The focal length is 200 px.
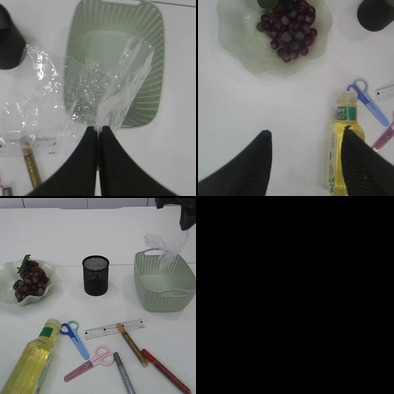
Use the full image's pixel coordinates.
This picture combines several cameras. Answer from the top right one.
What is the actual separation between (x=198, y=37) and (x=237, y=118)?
19.0cm

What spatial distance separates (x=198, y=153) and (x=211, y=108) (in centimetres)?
9.3

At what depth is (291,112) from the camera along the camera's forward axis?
43.4 centimetres

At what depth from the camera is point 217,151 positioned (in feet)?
1.370

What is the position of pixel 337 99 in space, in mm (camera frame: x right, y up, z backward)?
(93, -3, -442)

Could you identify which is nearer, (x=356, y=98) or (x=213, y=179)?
(x=213, y=179)

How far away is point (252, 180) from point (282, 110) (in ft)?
1.148

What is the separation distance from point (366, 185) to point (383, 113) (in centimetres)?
40.8

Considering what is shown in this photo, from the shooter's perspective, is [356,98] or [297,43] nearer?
[297,43]

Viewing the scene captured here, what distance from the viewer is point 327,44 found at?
1.482 ft

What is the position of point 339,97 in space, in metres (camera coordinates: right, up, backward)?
(0.094, 0.001, -0.434)

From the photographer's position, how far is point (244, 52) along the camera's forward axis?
404 millimetres

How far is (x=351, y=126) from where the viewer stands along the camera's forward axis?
386 millimetres

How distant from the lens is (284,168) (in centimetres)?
42.4

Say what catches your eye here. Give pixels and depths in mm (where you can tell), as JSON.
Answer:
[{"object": "grape", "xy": [289, 34], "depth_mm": 370}, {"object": "black mesh pen holder", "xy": [381, 14]}, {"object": "wavy green plate", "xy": [242, 45], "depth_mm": 408}, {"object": "yellow bottle", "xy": [338, 135], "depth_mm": 381}]

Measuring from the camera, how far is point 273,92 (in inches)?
17.11

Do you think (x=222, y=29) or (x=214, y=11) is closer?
(x=222, y=29)

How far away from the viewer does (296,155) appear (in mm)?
428
